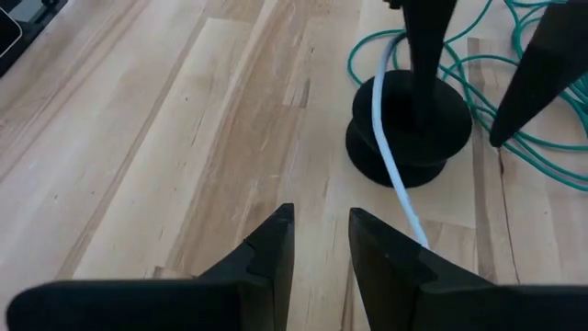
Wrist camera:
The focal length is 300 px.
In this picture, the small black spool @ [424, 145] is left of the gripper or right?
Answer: From what I can see, right.
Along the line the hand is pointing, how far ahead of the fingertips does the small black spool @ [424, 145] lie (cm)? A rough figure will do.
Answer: Around 6cm to go.
